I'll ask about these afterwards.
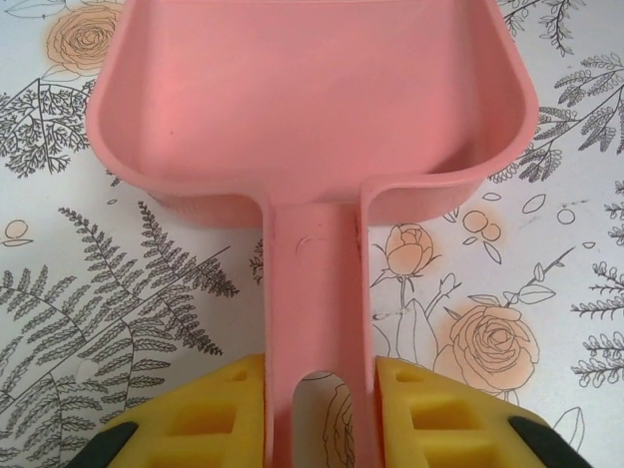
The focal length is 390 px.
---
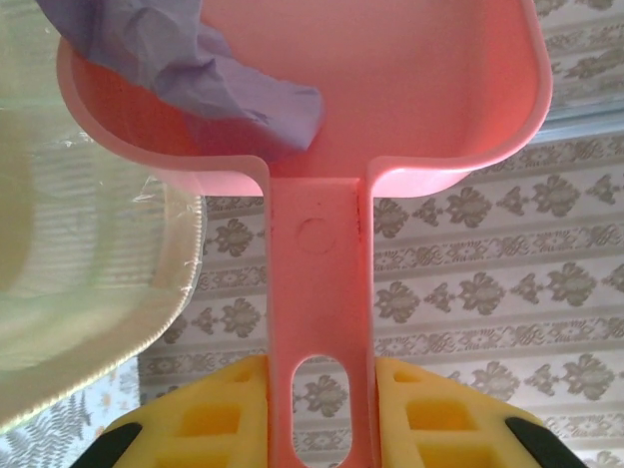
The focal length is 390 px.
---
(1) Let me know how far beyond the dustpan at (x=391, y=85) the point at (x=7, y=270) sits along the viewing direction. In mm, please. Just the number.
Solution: 66
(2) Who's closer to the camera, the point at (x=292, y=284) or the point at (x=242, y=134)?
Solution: point at (x=292, y=284)
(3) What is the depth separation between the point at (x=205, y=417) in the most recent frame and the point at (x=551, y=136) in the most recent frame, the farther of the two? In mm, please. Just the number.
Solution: 552
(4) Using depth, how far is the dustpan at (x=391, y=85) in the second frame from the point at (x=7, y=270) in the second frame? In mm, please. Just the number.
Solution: 214
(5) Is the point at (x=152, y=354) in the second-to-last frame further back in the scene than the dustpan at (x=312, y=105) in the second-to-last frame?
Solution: no
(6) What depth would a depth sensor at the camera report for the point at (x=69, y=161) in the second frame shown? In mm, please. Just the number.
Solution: 222
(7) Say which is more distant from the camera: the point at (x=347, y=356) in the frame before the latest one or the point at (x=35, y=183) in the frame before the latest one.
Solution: point at (x=35, y=183) in the frame before the latest one
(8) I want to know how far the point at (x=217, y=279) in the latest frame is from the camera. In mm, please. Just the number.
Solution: 692
